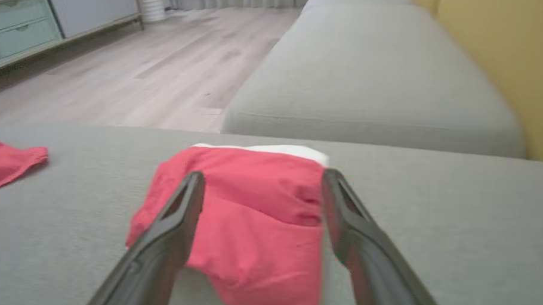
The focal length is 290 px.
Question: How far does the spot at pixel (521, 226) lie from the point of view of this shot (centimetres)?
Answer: roughly 27 cm

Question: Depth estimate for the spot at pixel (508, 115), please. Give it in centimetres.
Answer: roughly 53 cm

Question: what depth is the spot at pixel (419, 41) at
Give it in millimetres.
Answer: roughly 826 mm

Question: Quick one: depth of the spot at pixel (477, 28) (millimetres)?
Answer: roughly 839 mm

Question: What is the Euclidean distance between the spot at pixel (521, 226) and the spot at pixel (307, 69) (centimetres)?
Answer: roughly 50 cm

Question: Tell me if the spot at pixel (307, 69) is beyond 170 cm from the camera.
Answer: nope

